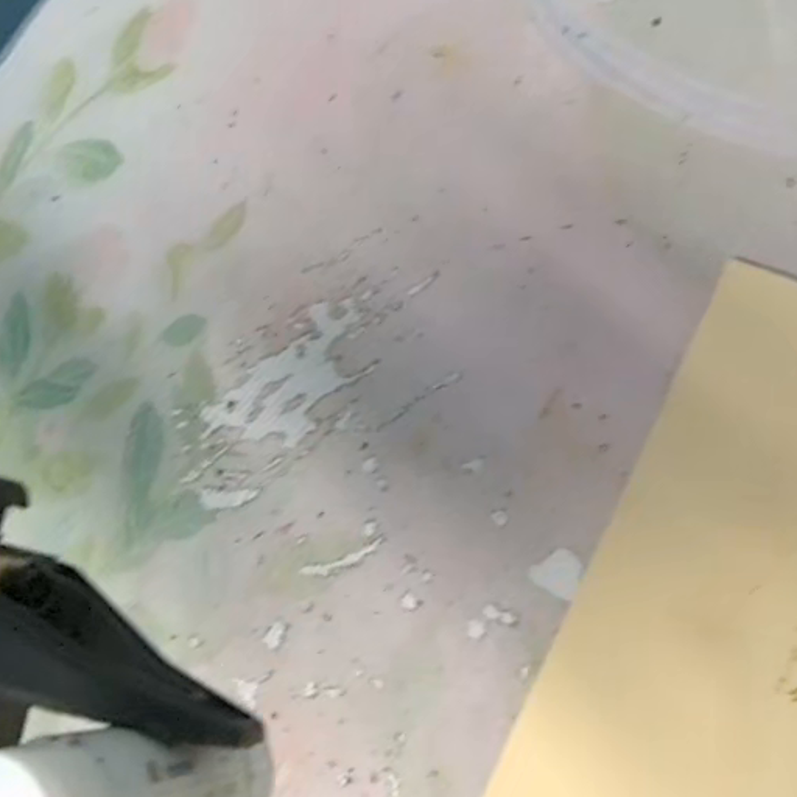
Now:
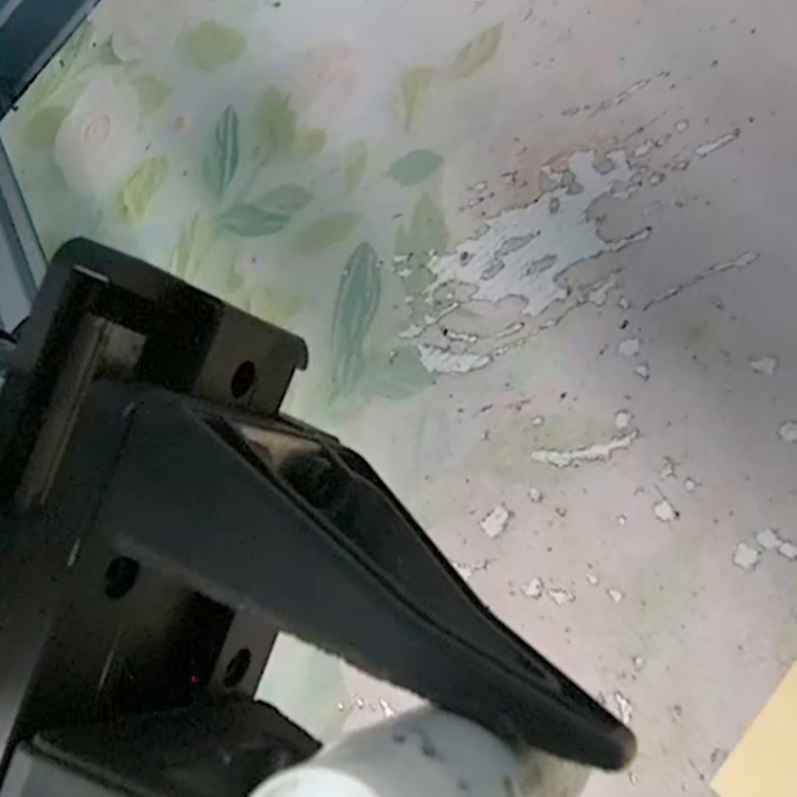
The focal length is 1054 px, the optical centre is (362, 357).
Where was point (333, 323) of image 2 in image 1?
[124, 477]
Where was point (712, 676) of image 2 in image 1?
[458, 738]
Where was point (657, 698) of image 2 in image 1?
[418, 767]
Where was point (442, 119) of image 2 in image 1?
[203, 286]
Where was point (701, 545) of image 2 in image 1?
[439, 626]
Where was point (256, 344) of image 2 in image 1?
out of view
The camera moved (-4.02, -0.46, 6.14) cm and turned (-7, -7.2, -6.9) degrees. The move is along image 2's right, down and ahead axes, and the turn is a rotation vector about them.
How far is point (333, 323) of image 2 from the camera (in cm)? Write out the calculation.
Same point in image 1: (124, 477)
Lens distortion: small
Without the rotation = (124, 477) rotated by (7, 7.2, 6.9) degrees = (256, 326)
Disparity in x = 256 − 333 = -77 px
Pixels from centre = 256 − 362 = -106 px
Depth = (focal length × move right − pixels from centre × move ahead) / disparity = (1054 × (-4.02) − (-106) × 6.14) / (-77) = (-4237.08 − (-650.84)) / (-77) = -3586.24 / (-77) = 46.6 cm
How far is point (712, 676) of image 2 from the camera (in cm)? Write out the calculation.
Same point in image 1: (458, 738)
Lens distortion: small, but non-square pixels can throw off triangulation
Depth ≈ 34.1 cm
